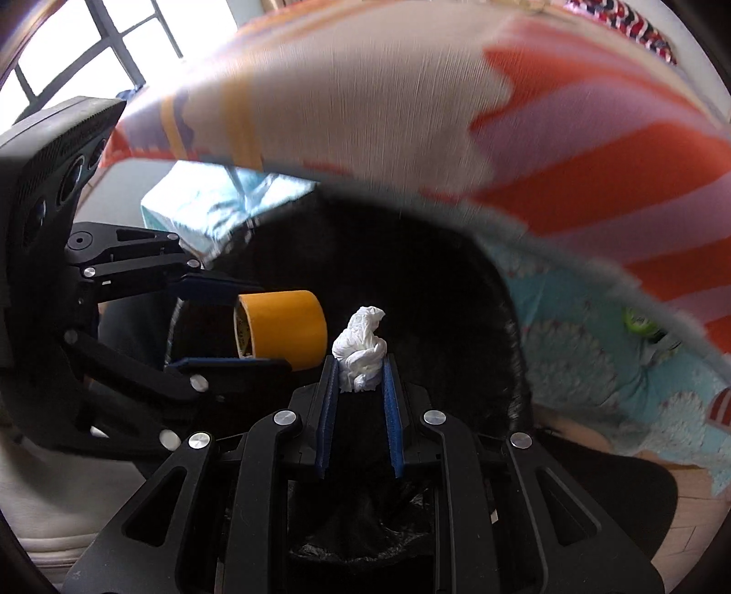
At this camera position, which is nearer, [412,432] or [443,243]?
[412,432]

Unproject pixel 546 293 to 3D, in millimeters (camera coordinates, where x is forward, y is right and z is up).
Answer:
(273, 207, 6)

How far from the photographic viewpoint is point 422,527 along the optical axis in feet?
0.349

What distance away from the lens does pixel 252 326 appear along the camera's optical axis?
121 mm

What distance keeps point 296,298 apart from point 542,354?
270 mm

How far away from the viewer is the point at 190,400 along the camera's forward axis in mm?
81

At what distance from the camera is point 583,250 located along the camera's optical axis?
0.243 ft

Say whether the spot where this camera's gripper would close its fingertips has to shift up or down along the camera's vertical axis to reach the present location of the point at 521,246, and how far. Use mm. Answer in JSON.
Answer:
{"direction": "up", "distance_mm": 55}

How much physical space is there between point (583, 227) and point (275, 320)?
0.434ft

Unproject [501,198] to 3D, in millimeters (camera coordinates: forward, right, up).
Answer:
(81, 45, 33)

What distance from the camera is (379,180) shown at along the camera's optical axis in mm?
102

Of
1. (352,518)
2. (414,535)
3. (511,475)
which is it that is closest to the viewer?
(511,475)

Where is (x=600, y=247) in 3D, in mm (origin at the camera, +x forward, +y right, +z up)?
(69, 79, 17)

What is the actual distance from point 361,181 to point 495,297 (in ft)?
0.278

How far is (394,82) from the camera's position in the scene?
7.0cm

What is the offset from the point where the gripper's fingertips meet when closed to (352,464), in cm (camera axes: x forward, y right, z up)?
(11.7, -1.4, -13.0)

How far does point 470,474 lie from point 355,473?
223mm

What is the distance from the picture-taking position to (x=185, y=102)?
4.57 inches

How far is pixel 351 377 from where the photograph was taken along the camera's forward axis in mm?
111

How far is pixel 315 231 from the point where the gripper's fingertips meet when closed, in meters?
0.104

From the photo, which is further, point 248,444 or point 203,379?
point 203,379

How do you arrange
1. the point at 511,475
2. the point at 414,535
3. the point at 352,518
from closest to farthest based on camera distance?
the point at 511,475
the point at 414,535
the point at 352,518

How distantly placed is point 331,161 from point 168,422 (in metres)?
0.118

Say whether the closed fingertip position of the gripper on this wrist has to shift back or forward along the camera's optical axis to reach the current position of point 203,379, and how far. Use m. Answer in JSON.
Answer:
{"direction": "back", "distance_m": 0.037}

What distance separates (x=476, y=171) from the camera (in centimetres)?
7.9

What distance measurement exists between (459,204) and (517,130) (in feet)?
0.116

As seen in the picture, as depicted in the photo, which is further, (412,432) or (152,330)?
(152,330)
